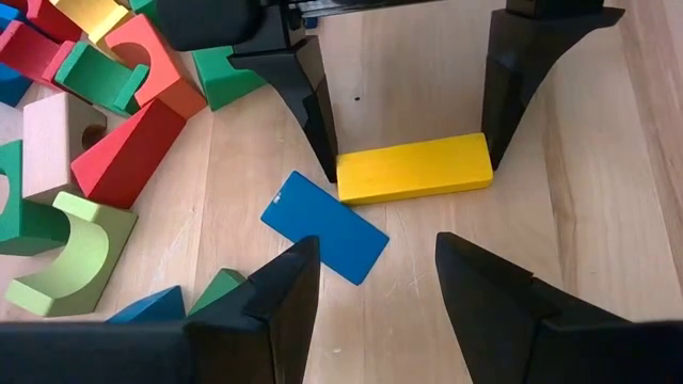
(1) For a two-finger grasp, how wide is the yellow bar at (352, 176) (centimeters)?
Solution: approx. 2.7cm
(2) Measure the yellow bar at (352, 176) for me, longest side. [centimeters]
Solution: approx. 7.5cm
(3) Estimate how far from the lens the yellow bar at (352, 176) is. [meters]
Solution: approx. 0.175m
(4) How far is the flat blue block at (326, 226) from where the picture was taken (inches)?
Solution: approx. 6.8in
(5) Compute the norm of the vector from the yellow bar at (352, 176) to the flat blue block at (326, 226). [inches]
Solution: approx. 1.1in
